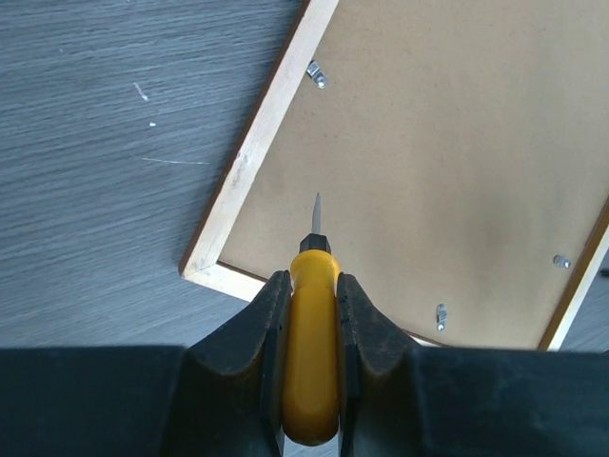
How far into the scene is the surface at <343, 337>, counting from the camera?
87 mm
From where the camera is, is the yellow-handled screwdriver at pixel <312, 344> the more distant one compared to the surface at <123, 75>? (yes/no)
no
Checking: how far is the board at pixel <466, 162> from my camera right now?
307 mm
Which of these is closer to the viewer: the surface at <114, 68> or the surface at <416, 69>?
the surface at <114, 68>
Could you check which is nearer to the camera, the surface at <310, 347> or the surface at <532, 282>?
the surface at <310, 347>
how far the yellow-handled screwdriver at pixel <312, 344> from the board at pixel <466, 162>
247 mm
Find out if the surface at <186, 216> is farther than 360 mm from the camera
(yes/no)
no
